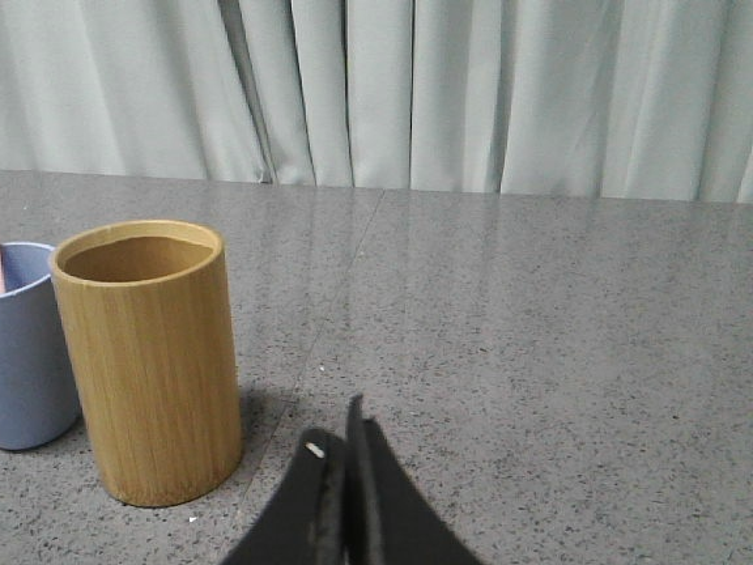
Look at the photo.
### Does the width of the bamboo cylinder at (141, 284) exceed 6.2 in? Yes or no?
no

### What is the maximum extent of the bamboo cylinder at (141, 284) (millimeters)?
150 mm

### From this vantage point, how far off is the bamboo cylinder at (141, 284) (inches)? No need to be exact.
11 in

